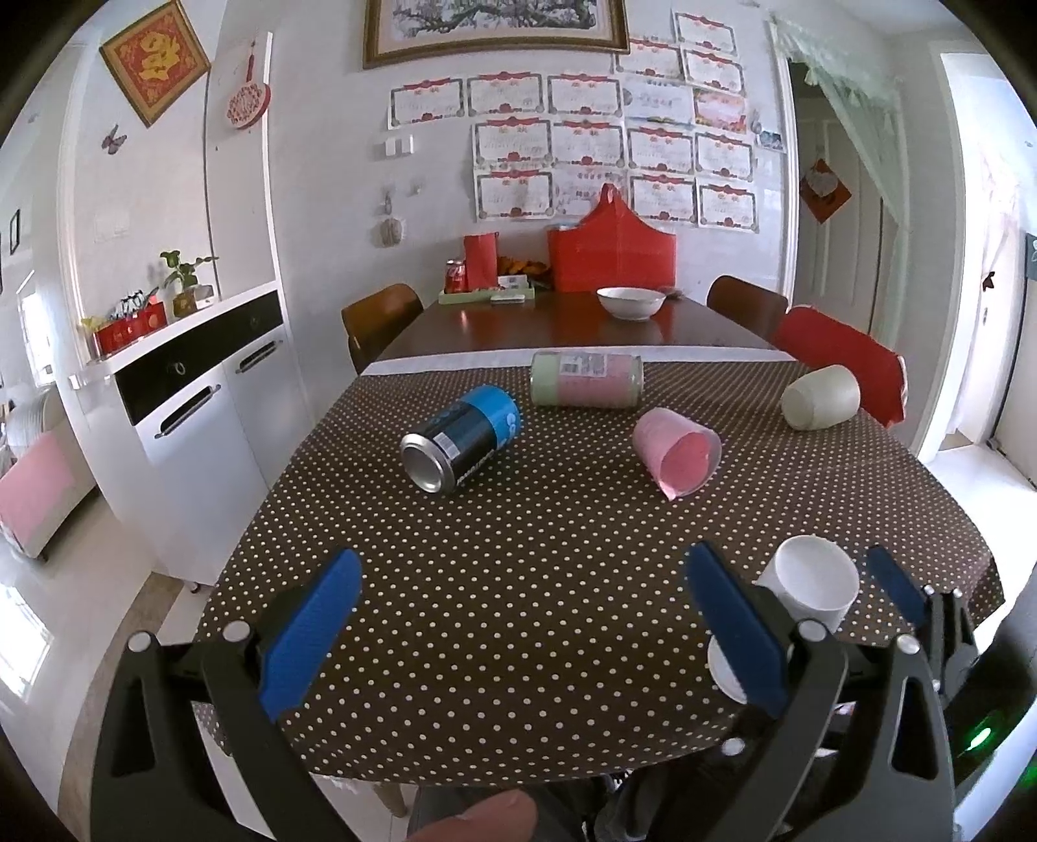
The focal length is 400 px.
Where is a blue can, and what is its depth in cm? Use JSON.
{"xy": [452, 445], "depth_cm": 33.9}
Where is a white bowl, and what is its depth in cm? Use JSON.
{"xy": [628, 302], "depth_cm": 87.7}
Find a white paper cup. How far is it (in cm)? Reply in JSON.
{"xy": [815, 580], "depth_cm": 14.8}
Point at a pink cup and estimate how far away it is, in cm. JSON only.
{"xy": [678, 451], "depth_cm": 34.1}
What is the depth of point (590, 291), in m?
1.22
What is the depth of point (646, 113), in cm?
105.4
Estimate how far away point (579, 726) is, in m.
0.18
